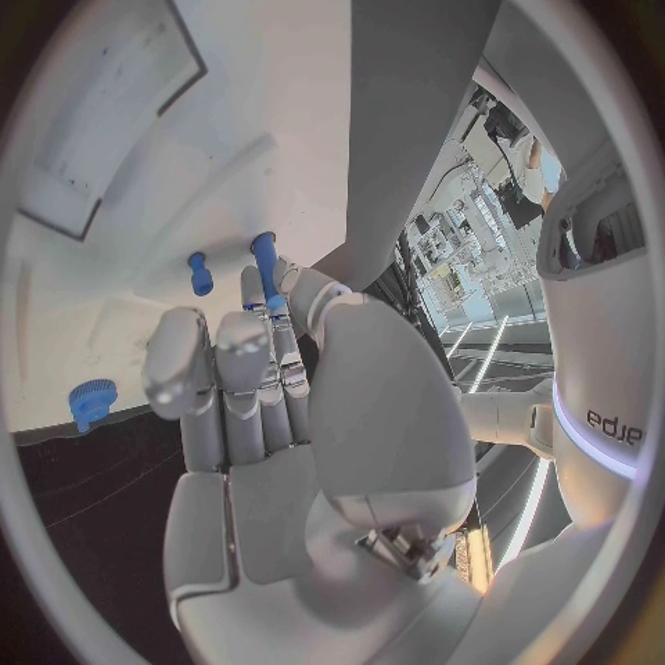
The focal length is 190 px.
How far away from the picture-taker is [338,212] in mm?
175

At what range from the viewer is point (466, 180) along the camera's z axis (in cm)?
185.0

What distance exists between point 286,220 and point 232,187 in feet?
0.187

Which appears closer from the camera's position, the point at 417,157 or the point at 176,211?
the point at 176,211

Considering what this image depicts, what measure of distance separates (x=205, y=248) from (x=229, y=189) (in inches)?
1.48

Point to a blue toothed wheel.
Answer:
[92, 402]

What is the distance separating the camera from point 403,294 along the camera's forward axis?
688mm

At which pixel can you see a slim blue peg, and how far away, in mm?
[265,258], 124 mm

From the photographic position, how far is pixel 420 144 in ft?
0.464

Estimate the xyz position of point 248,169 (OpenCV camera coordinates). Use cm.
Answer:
(-4.2, -7.0, 8.2)

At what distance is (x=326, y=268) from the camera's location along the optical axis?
27.6 centimetres

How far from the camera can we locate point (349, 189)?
0.153 meters

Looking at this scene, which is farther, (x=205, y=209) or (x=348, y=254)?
(x=348, y=254)

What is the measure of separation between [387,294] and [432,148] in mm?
521

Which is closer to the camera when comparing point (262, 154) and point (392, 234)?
point (262, 154)

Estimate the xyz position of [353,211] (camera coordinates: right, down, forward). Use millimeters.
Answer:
(31, -106, 189)

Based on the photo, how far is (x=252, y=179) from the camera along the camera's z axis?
89 millimetres

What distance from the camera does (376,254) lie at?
14.96 inches

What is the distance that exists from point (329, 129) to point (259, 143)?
45mm
